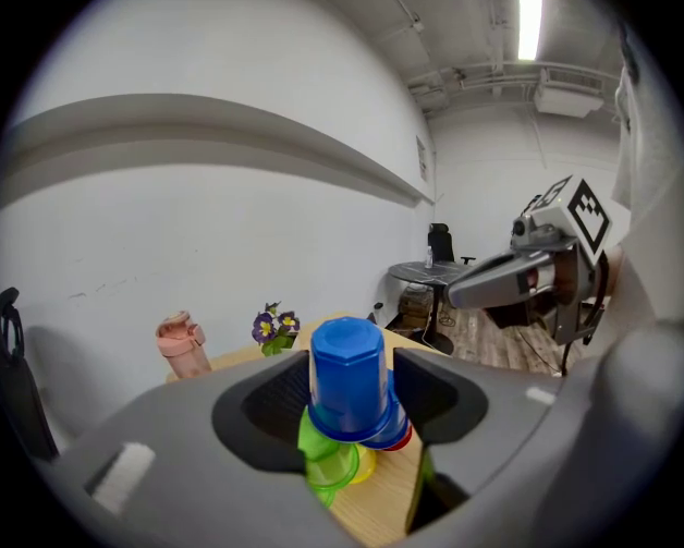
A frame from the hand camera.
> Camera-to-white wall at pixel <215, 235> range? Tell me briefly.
481 mm.
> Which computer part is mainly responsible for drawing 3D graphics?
The graphics processor (GPU).
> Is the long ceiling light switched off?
No, the ceiling light is on.
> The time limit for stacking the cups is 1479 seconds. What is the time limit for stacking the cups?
The time limit is 1479 seconds.
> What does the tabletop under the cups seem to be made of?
Light-coloured wood.
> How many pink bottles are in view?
There is one pink bottle.
